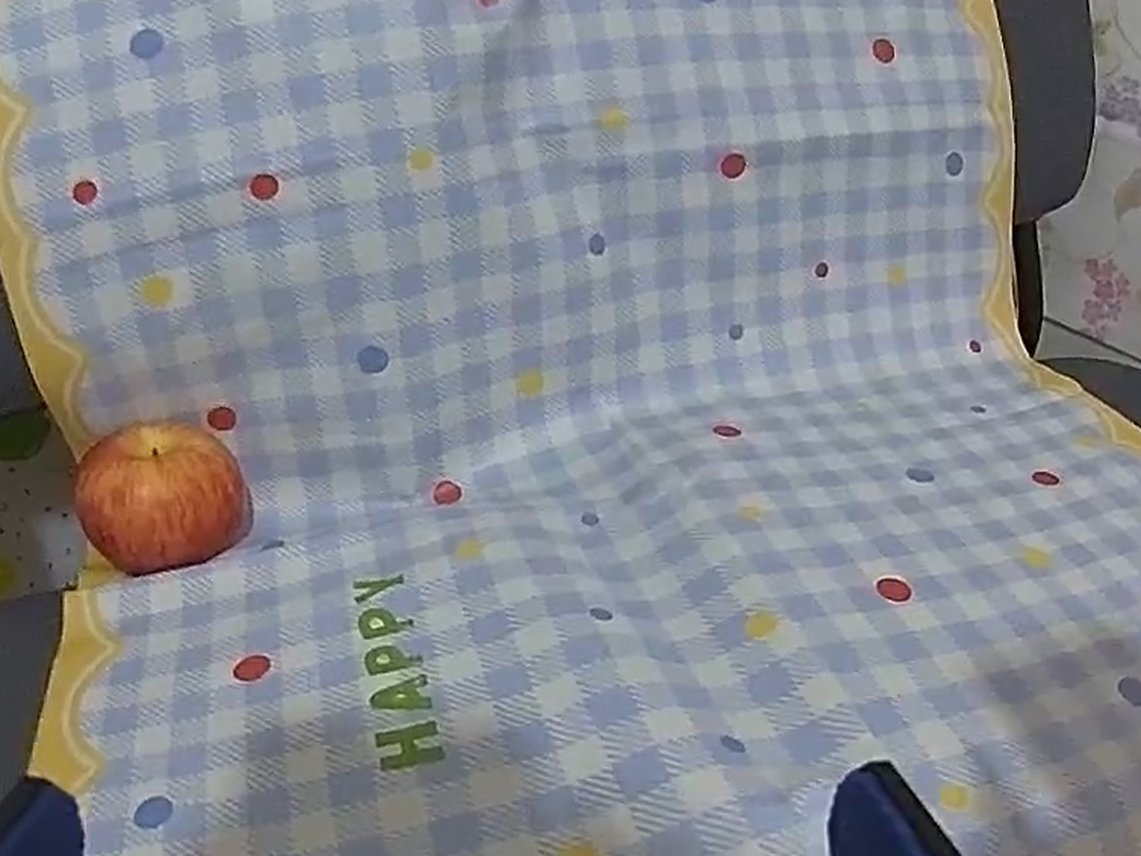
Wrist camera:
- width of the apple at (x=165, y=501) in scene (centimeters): 8.1
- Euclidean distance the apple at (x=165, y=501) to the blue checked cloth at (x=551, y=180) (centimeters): 24.1
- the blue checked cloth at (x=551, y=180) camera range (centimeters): 43.5
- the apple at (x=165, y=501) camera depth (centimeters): 41.1
